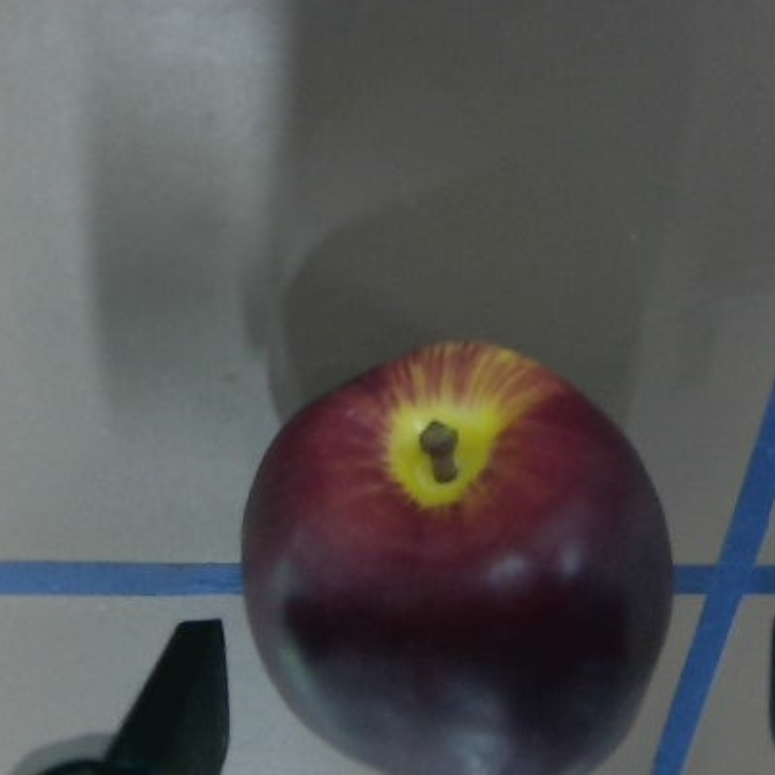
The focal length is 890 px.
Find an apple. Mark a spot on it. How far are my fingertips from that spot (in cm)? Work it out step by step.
Where the fingertips would meet: at (492, 636), depth ~ 16.0 cm
Apple: at (459, 548), depth ~ 13.9 cm
Forward = object depth - fingertip depth = 13.9 - 16.0 = -2.1 cm
Right of the fingertips ~ -0.7 cm
Down from the fingertips ~ -2.1 cm
Straight-line distance = sqrt(forward**2 + right**2 + down**2) = sqrt((-2.1)**2 + (-0.7)**2 + (-2.1)**2) = 3.1 cm
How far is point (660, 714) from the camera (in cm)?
25.0
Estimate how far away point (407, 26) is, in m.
0.16
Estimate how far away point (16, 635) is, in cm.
20.9
